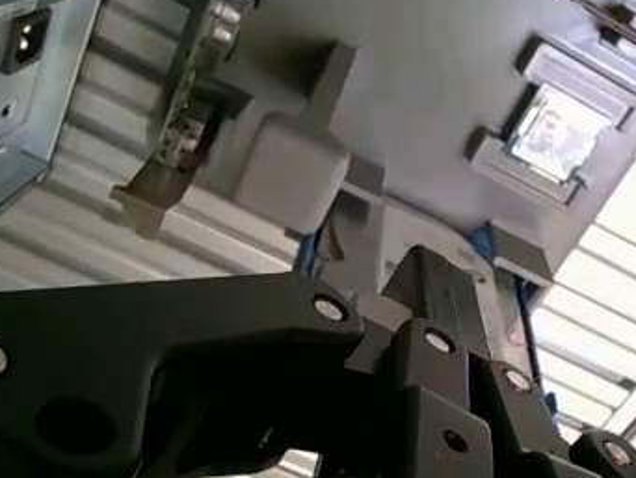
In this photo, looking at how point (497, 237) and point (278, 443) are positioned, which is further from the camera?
point (497, 237)

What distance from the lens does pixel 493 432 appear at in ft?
0.354

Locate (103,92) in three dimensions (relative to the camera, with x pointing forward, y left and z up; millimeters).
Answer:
(374, 102, 69)

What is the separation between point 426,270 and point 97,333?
8.0cm

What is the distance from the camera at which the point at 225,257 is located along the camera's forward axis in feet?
1.333

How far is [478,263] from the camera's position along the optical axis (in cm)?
34.6

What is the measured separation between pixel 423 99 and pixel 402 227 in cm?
6.0

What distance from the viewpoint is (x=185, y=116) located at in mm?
300

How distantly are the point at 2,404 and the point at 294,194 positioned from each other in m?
0.162

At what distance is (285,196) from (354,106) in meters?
0.137

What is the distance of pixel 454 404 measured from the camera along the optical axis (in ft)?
0.331

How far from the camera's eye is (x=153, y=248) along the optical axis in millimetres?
408

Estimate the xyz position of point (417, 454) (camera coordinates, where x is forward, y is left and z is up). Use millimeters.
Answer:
(82, -11, -25)

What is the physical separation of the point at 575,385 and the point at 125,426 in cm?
39.1

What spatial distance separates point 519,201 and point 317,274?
0.442 ft

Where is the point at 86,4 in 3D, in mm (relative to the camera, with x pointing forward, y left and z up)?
(346, 100, 102)

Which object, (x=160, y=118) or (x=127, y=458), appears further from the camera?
(x=160, y=118)

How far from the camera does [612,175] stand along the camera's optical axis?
351 millimetres

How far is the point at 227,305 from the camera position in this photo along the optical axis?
0.326 feet

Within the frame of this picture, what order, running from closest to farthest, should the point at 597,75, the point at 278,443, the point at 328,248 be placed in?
the point at 278,443 → the point at 328,248 → the point at 597,75

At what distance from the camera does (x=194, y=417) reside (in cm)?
9.4

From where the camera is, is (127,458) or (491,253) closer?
(127,458)

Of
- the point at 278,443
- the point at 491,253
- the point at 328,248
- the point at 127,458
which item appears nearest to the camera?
the point at 127,458
